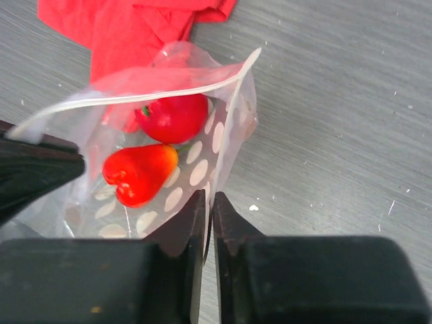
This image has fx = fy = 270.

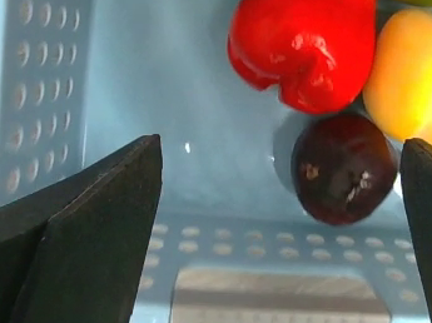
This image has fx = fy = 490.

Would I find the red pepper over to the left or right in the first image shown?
left
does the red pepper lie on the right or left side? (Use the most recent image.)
right
